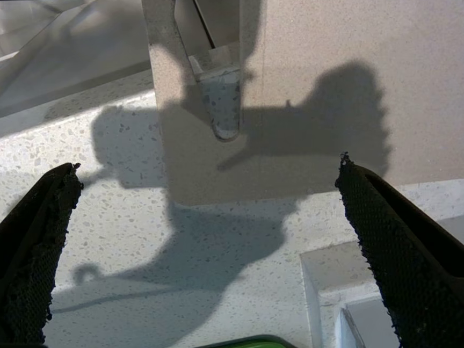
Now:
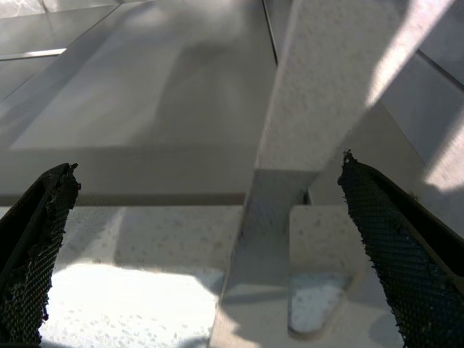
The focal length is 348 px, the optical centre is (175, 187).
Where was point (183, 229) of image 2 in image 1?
[124, 85]
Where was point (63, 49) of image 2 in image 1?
[16, 52]
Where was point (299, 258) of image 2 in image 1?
[202, 67]
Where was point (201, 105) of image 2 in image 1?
[138, 46]
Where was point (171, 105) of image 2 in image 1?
[114, 53]
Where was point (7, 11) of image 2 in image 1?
out of view
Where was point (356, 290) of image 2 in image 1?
[239, 70]
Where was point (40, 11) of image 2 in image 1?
out of view
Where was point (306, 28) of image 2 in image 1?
out of view
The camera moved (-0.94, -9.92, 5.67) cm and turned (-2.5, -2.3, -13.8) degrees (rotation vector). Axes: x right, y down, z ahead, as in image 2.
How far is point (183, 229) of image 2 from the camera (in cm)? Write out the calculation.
Match in image 1: (124, 85)
Lens distortion: small
Corrected for the turn = (124, 85) rotated by (2.5, 2.3, 13.8) degrees = (165, 61)
Disparity in y = 61 - 229 = -168 px
Pixels from centre = 61 - 187 = -126 px
Depth = (focal length * move down - pixels from centre * move ahead) / disparity = (348 * (-9.92) - (-126) * 5.67) / (-168) = (-3452.16 - (-714.42)) / (-168) = -2737.74 / (-168) = 16.3 cm
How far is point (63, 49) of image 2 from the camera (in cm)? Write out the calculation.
Match in image 1: (16, 52)
Lens distortion: small
Corrected for the turn = (16, 52) rotated by (2.5, 2.3, 13.8) degrees = (68, 4)
Disparity in y = 4 - 49 = -45 px
Pixels from centre = 4 - 187 = -183 px
Depth = (focal length * move down - pixels from centre * move ahead) / disparity = (348 * (-9.92) - (-183) * 5.67) / (-45) = (-3452.16 - (-1037.61)) / (-45) = -2414.55 / (-45) = 53.7 cm
